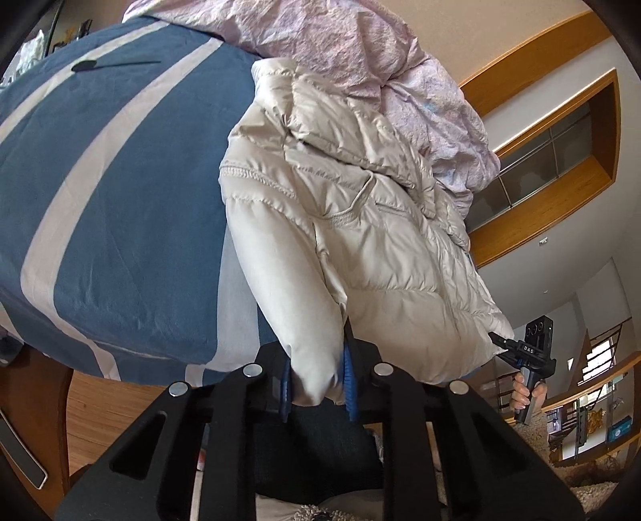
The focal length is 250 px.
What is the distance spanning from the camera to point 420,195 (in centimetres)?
36.3

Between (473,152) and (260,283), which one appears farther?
(473,152)

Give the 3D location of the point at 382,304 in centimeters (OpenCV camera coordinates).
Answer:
(4.6, 3.3, 17.7)

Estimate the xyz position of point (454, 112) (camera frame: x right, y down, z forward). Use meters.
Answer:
(0.385, -0.422, 0.537)

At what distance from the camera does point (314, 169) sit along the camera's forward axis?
0.680ft

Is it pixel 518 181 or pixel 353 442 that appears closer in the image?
pixel 353 442

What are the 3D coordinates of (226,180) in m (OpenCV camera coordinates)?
(-0.056, -0.047, 0.135)

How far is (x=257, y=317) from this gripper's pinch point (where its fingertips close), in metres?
0.04

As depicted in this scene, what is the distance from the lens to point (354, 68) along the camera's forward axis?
40.2 centimetres

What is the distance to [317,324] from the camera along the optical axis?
0.10 meters

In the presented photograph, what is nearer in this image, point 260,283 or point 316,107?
point 260,283

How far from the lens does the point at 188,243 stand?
0.14 metres

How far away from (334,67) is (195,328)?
0.52 m

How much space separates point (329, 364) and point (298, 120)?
224 mm

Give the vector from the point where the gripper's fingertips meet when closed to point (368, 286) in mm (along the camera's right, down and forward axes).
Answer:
(36, -15, 49)

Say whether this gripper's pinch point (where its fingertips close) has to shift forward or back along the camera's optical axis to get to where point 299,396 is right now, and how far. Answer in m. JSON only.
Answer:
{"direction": "back", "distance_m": 0.044}

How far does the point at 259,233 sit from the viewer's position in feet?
0.37

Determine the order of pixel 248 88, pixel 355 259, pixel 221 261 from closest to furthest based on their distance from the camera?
pixel 221 261 → pixel 355 259 → pixel 248 88

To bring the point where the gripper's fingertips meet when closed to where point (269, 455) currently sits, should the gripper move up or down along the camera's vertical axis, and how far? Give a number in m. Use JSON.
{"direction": "down", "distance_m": 0.257}

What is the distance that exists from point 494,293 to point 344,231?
8.887 feet

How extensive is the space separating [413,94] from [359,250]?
1.918ft

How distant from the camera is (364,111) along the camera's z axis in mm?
304

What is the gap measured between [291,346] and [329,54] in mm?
527

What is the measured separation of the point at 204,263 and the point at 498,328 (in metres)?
0.52

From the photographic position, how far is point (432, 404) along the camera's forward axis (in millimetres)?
63

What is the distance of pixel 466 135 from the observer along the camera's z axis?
0.60 meters

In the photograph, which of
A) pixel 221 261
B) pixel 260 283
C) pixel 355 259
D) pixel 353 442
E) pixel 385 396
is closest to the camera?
pixel 385 396
